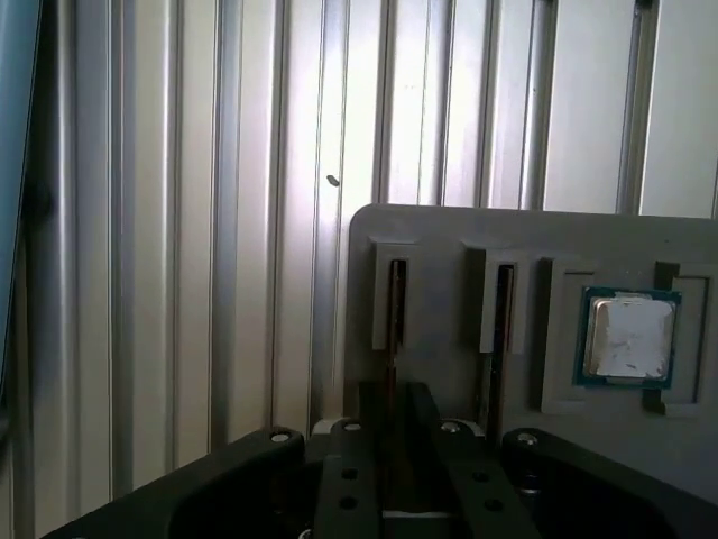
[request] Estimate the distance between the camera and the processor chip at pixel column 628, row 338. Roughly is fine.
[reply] ~160 mm.
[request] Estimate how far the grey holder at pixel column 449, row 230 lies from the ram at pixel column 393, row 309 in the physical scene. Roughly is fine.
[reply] ~40 mm.
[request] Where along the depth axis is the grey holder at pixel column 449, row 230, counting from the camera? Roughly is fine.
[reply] ~165 mm.
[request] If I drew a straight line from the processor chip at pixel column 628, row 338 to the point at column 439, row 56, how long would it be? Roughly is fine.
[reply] ~127 mm.
